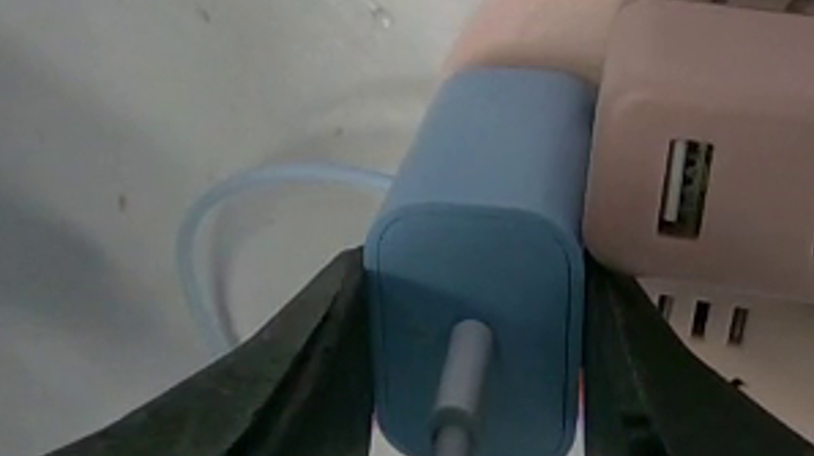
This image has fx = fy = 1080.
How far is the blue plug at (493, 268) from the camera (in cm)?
13.5
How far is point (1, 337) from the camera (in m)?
0.258
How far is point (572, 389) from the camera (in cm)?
13.7
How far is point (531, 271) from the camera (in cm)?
13.1
